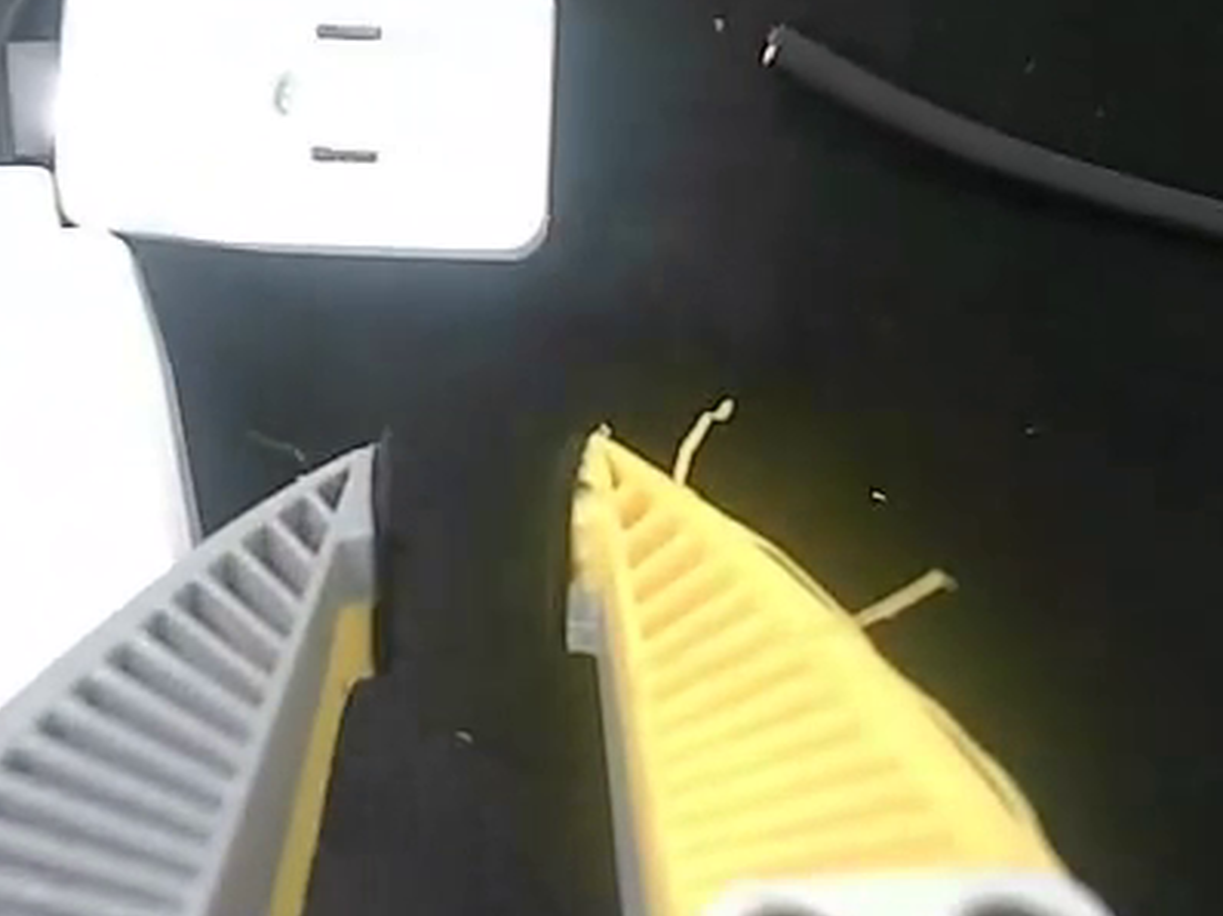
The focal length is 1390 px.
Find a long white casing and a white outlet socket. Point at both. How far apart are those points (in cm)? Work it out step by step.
Long white casing: at (47, 453), depth: about 12.8 cm
White outlet socket: at (305, 99), depth: about 13.9 cm
Offset across the image: about 4.0 cm
Depth offset = 13.9 - 12.8 = 1.1 cm
Distance = sqrt(offset across the image^2 + depth offset^2) = sqrt(4.0^2 + 1.1^2) = 4.1 cm
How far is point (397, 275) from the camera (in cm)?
15.8
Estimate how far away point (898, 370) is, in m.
0.161
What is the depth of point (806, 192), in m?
0.161
